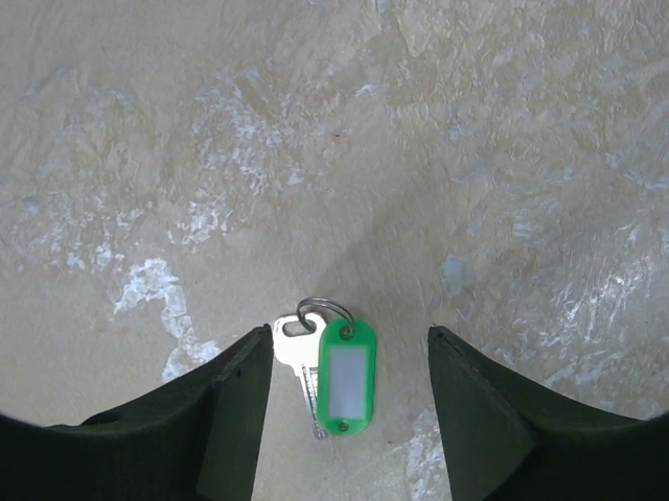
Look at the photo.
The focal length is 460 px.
Query: Quick question, how long is the green tag in cm? Answer in JSON.
Result: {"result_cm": 4.5}
Query: Exceeds 5cm in width: the green tag? Answer in JSON.
Result: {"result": false}
Query: Checking: how far is the silver key from my camera right now in cm? Answer in JSON.
Result: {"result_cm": 18.0}
